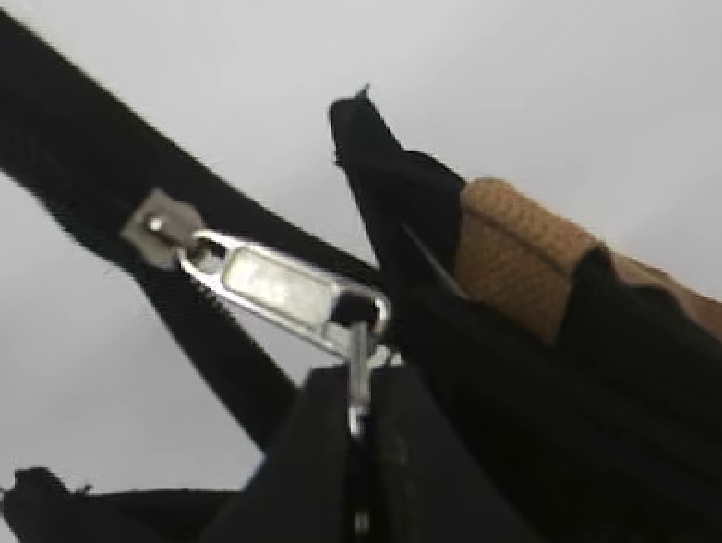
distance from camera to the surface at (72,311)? 39.7 cm.
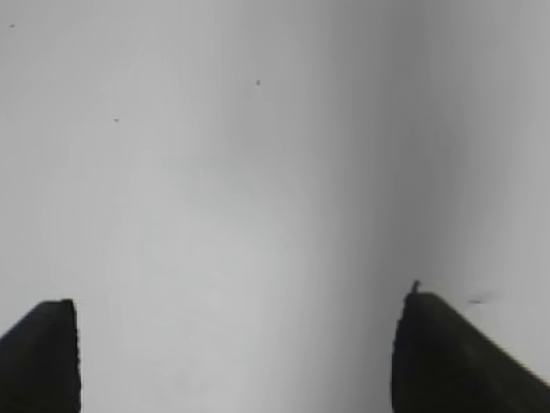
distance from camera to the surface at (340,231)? 31.6 cm.
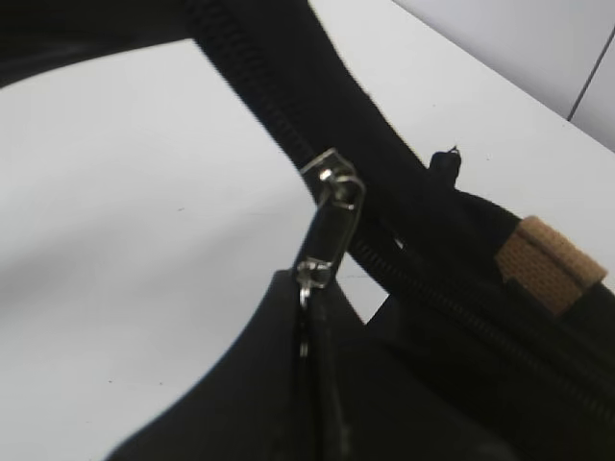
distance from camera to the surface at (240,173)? 37.4 cm.
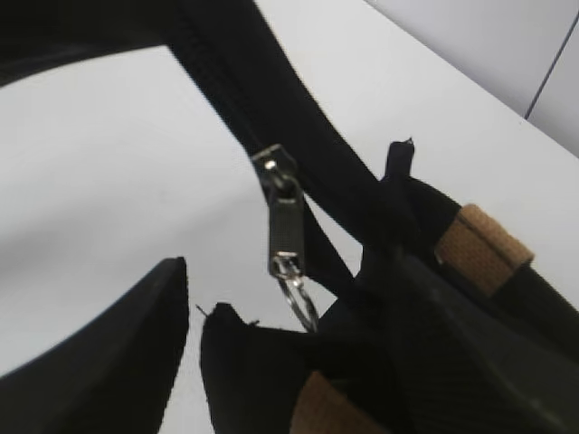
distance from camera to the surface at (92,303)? 32.1 cm.
